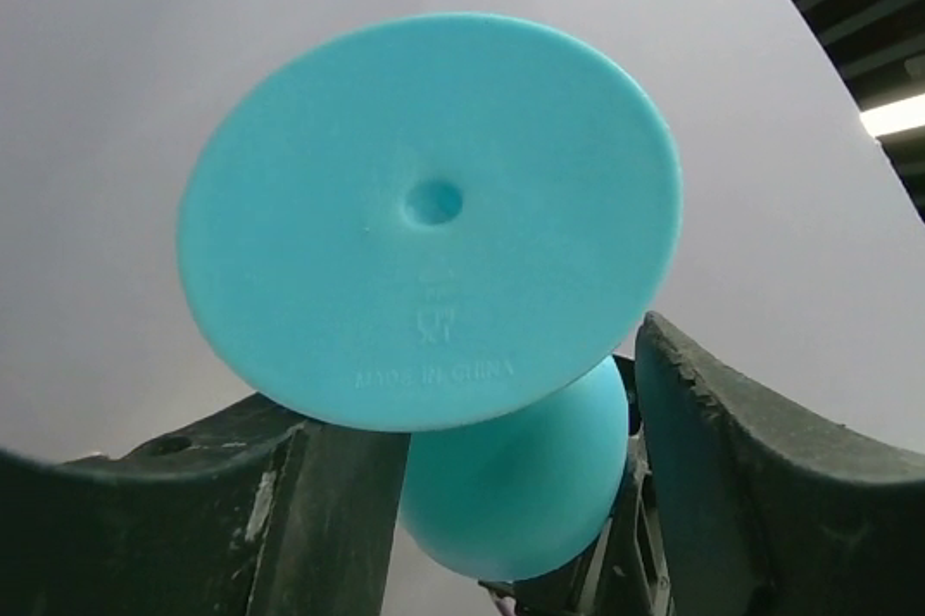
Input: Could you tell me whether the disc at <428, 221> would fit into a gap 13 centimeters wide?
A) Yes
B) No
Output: A) Yes
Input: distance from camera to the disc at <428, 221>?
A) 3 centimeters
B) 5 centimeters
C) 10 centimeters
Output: C) 10 centimeters
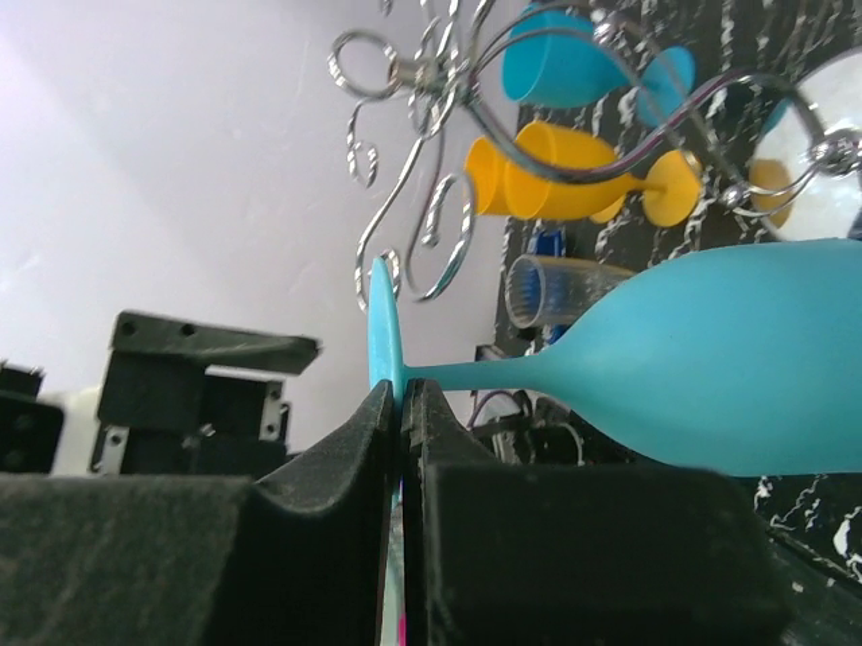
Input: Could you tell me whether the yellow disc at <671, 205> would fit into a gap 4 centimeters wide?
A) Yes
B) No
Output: B) No
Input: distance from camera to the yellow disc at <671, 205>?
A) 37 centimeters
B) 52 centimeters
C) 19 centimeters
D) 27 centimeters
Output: B) 52 centimeters
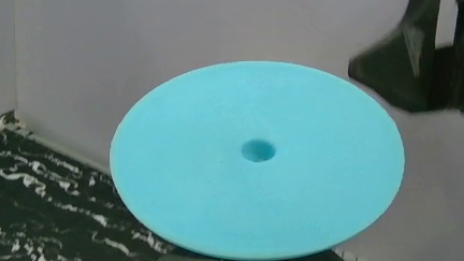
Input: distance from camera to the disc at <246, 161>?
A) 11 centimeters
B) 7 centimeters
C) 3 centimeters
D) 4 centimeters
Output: A) 11 centimeters
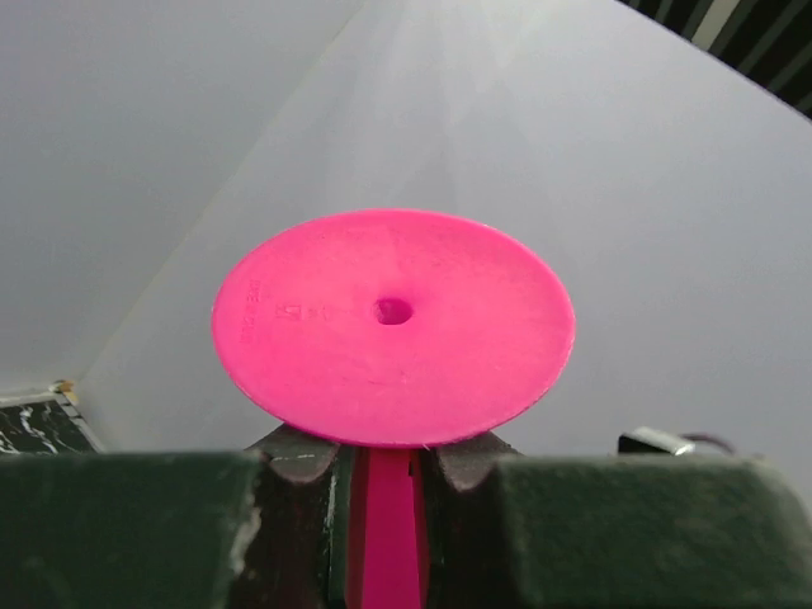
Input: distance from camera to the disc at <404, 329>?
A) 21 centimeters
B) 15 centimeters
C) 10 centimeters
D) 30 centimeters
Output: C) 10 centimeters
